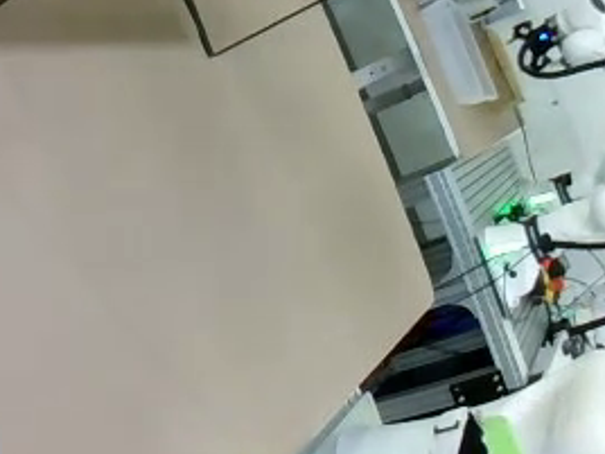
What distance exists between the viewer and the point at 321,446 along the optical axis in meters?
1.098

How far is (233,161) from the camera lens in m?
0.825

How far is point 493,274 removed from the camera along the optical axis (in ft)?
7.309

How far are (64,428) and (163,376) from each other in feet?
0.400

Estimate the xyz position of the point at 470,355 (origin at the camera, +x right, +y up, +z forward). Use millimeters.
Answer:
(584, -438, 2741)

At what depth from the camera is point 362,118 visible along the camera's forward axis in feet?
4.027

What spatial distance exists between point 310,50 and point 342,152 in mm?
156

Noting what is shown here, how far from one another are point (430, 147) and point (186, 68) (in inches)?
94.23

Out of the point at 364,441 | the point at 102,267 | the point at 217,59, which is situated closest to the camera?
the point at 102,267

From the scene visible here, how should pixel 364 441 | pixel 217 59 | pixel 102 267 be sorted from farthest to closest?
pixel 364 441, pixel 217 59, pixel 102 267

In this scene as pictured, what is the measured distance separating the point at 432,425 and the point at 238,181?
48.0 cm

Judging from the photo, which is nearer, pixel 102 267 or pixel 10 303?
pixel 10 303

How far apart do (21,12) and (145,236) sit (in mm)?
208

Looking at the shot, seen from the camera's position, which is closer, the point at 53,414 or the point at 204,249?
the point at 53,414

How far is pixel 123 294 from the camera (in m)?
0.601

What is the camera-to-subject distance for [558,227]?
2.269 m

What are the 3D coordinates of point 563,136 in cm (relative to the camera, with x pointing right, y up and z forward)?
(132.0, 45.0, 395.8)

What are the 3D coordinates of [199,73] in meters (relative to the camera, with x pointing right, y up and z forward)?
(-0.105, 0.160, 0.832)

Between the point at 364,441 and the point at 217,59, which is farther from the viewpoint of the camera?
the point at 364,441

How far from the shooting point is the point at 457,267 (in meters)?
2.344

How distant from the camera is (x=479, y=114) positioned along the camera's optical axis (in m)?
2.512

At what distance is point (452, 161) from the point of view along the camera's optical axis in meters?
2.313

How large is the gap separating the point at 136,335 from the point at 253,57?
1.543 ft
